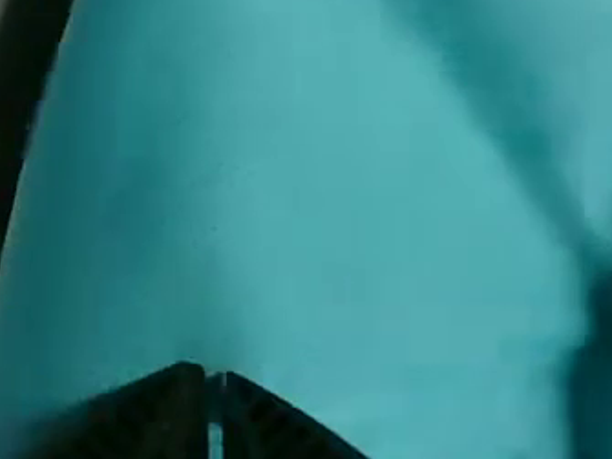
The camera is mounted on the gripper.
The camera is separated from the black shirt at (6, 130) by 0.18 m.
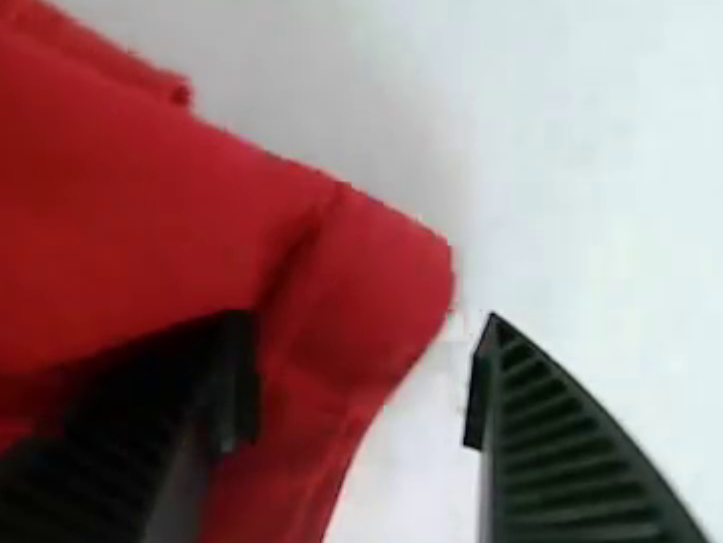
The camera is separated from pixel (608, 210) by 0.13 m.
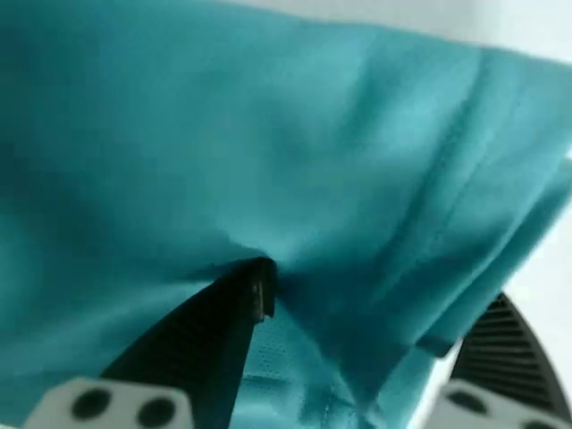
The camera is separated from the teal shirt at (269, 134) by 0.10 m.
